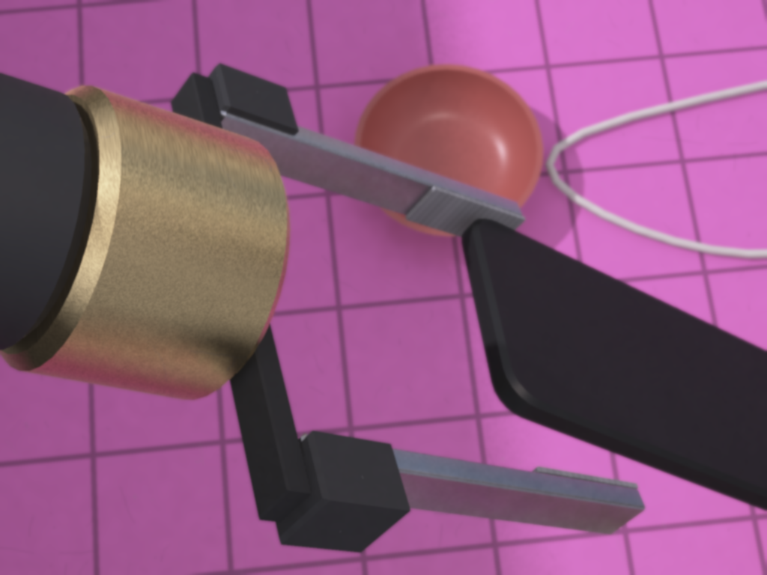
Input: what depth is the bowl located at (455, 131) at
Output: The camera is 61.7 cm from the bowl located at (455, 131).
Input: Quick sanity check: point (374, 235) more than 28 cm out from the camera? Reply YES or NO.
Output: YES
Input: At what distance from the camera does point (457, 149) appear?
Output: That's 61.4 cm.
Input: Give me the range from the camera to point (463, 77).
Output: Looks like 61.0 cm.
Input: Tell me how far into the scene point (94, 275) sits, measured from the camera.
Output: It's roughly 23.1 cm from the lens.
